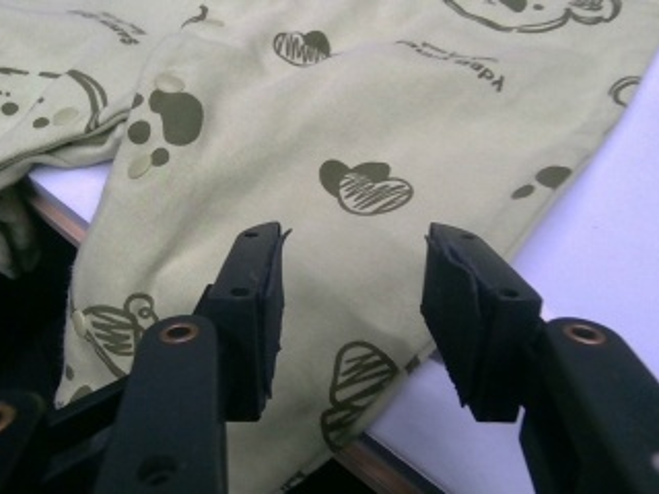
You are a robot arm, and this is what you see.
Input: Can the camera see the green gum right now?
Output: Nope.
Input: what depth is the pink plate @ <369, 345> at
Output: I can't find the pink plate in this picture.
